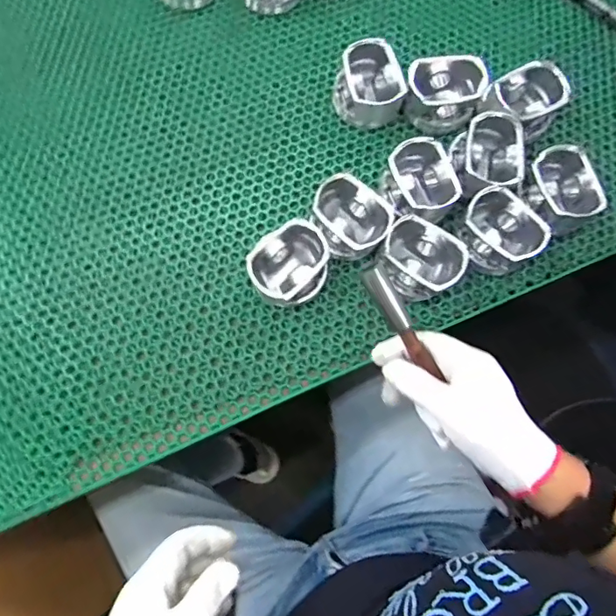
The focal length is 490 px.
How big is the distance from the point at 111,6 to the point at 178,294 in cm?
36.1

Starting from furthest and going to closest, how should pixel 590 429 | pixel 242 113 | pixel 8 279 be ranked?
1. pixel 590 429
2. pixel 242 113
3. pixel 8 279

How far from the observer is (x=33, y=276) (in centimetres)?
47.0

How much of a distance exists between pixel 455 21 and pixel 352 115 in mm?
185

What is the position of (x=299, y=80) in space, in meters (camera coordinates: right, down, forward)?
(-0.010, -0.256, 0.536)

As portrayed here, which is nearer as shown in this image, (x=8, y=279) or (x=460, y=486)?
(x=8, y=279)

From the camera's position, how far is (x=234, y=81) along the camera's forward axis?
0.532 m

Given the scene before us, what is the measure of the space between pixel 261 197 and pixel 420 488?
360mm

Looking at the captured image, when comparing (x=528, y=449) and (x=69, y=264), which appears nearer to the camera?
(x=528, y=449)

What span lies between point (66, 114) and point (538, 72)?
0.506m

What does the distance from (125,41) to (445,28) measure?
14.65 inches

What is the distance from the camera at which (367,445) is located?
623mm

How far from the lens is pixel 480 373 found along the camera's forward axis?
1.303ft

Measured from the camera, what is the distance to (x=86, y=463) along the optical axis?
1.439 feet

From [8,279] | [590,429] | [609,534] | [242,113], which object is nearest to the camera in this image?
[609,534]

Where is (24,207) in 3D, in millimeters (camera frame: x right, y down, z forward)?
(-294, -104, 484)

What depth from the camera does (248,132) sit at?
0.518m

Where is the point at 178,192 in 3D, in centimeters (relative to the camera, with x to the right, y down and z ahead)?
(-13.7, -12.2, 49.9)

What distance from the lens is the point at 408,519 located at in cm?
53.9

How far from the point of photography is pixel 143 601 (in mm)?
338

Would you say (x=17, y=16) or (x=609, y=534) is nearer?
(x=609, y=534)

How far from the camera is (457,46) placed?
55.7cm

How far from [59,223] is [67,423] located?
20.1 cm
